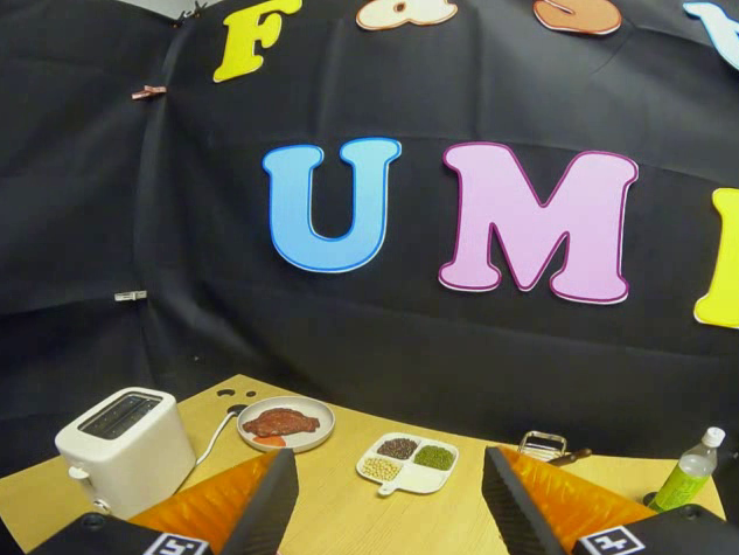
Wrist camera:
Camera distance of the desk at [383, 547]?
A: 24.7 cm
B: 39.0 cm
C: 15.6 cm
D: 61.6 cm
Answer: B: 39.0 cm
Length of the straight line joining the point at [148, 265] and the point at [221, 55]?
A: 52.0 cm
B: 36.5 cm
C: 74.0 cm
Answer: C: 74.0 cm
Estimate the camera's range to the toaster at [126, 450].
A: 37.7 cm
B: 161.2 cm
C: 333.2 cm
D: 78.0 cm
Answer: A: 37.7 cm
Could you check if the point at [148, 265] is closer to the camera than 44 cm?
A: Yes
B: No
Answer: B: No
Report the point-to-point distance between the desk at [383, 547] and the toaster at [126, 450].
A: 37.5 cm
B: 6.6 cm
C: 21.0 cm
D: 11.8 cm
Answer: A: 37.5 cm
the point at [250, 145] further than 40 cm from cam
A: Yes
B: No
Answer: A: Yes
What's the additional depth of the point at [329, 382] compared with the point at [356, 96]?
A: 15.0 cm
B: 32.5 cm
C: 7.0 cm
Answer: A: 15.0 cm
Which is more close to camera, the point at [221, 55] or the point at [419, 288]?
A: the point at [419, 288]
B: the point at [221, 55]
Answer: A: the point at [419, 288]
